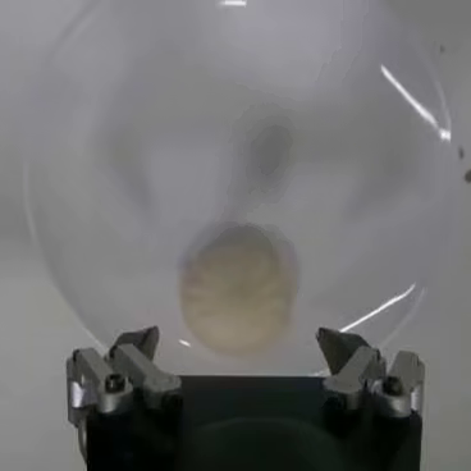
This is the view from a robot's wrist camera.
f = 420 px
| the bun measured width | 0.086m |
